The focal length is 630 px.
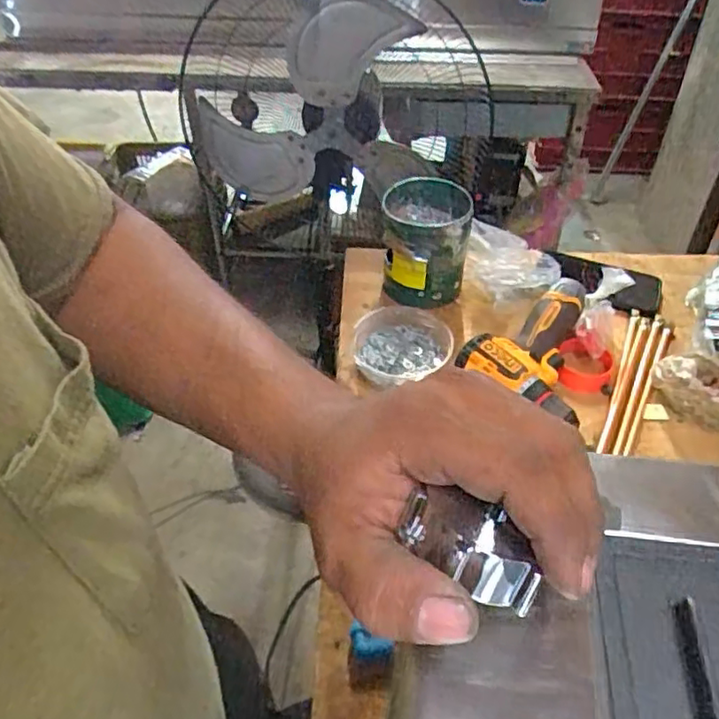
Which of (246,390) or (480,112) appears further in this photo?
(480,112)

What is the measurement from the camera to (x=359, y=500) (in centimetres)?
22.1

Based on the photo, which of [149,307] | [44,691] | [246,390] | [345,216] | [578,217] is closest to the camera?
[44,691]

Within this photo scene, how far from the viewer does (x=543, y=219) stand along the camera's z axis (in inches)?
70.64

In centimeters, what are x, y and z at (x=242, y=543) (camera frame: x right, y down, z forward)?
(-26.5, 41.8, 150.6)

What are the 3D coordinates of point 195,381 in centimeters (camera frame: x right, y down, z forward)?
(-7.9, 1.0, 31.6)

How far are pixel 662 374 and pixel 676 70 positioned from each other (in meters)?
2.141

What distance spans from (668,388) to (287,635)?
980mm

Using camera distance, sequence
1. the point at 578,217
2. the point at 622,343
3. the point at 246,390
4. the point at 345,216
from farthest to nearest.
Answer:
the point at 578,217 → the point at 345,216 → the point at 622,343 → the point at 246,390

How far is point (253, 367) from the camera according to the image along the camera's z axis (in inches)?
11.98

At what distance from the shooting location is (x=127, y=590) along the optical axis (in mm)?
280

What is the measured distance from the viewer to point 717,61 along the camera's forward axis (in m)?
1.994

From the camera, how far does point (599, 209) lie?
245.2cm

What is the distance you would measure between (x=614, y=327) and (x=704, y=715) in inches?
24.70

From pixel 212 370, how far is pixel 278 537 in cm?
128.5

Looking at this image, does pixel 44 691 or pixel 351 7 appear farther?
pixel 351 7

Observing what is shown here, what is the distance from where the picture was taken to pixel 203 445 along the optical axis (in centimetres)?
169.8

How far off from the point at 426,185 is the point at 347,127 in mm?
221

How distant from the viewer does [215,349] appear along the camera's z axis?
1.052 ft

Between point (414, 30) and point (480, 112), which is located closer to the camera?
point (414, 30)

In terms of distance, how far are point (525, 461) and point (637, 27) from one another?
270.9 centimetres

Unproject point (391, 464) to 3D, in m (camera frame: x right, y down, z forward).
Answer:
(0.012, 0.035, 0.215)

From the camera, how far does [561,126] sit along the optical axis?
154.8cm
